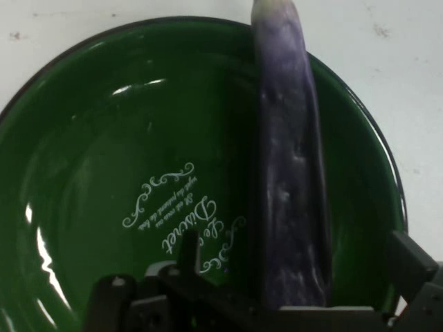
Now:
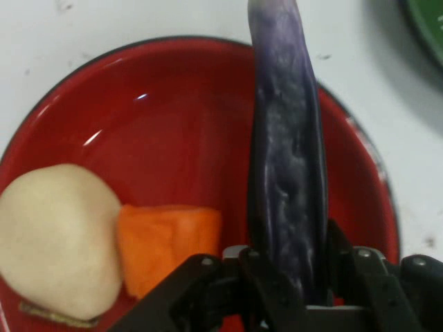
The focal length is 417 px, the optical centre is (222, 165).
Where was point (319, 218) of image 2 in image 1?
moved
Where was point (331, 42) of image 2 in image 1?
out of view
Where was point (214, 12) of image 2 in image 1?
out of view
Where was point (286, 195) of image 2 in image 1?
moved
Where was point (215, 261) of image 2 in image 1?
on the gripper
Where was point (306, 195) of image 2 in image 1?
moved
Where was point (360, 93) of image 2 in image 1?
out of view
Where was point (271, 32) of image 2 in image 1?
moved
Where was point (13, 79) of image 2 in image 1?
out of view
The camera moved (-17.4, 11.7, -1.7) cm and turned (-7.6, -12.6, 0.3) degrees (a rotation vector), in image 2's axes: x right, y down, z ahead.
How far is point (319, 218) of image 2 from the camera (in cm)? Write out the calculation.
Match in image 1: it moved, so can't triangulate
Estimated depth ~ 16.6 cm
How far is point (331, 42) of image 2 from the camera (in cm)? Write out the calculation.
Match in image 1: out of view, so can't triangulate
Estimated depth ~ 27.5 cm
